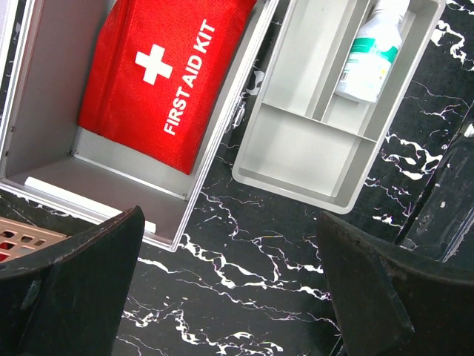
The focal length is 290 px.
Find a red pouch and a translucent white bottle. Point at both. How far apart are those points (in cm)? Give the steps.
Red pouch: pixel (164, 55), depth: about 27.6 cm
Translucent white bottle: pixel (378, 44), depth: about 27.2 cm
Difference across the image: about 20.3 cm
Depth difference = 27.6 - 27.2 = 0.4 cm
Total distance = sqrt(difference across the image^2 + depth difference^2) = sqrt(20.3^2 + 0.4^2) = 20.3 cm
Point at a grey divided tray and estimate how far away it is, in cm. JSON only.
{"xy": [312, 142], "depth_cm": 34.1}
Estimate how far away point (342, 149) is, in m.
0.34
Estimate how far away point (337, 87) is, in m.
0.30
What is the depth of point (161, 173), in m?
0.34
